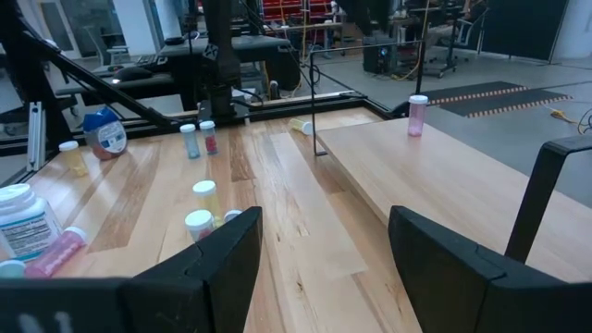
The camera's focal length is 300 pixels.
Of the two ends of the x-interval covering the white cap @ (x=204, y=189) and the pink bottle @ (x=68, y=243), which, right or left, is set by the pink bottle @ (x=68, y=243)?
Left.
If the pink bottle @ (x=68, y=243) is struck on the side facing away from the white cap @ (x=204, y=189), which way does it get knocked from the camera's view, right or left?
Right.
